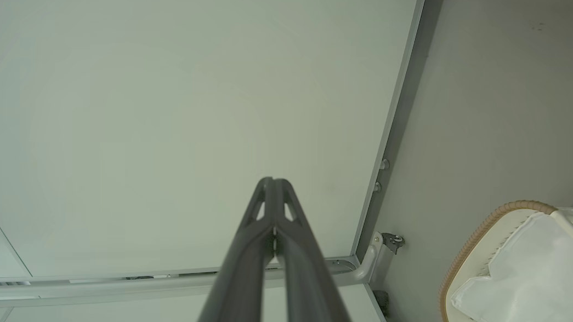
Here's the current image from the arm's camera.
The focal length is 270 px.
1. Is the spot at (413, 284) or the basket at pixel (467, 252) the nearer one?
the basket at pixel (467, 252)
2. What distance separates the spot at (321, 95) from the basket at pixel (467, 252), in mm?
roughly 455 millimetres
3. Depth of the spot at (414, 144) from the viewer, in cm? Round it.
roughly 78 centimetres
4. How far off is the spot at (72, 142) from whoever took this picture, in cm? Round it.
roughly 64 centimetres
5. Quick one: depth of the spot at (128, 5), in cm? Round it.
roughly 53 centimetres
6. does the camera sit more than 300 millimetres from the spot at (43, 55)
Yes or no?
yes
